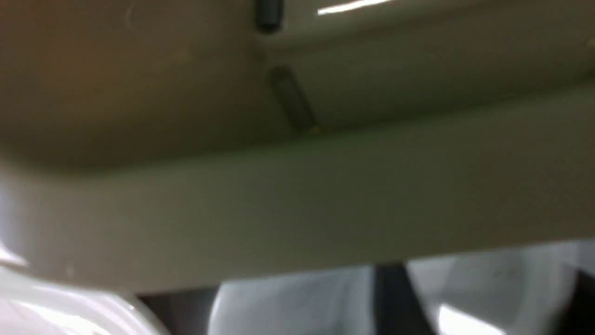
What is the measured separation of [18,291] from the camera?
0.14m
